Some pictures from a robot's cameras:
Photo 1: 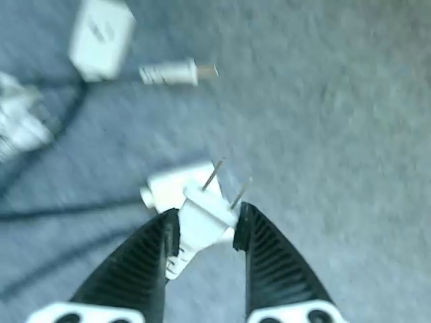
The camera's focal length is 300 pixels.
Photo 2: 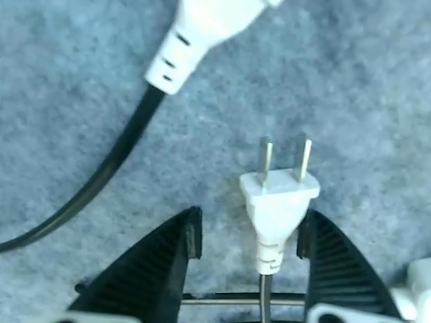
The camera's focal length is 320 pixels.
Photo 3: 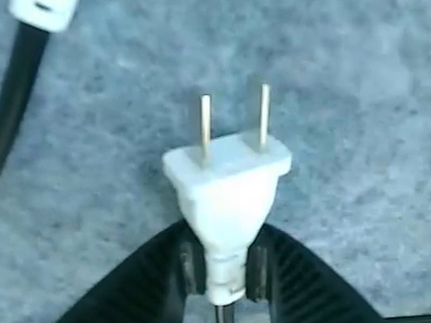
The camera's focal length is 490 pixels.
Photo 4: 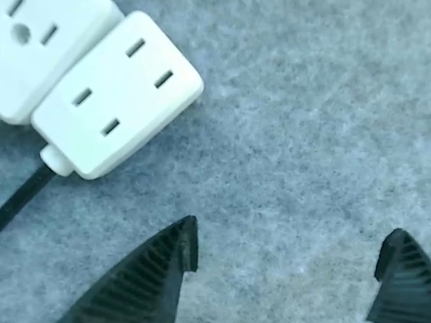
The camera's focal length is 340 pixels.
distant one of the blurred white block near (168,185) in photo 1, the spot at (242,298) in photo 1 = the spot at (242,298) in photo 1
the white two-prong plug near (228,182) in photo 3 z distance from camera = 10.1 cm
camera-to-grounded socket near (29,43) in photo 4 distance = 10.0 cm
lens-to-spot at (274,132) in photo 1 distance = 24.0 cm
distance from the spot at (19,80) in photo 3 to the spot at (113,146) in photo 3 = 2.4 cm
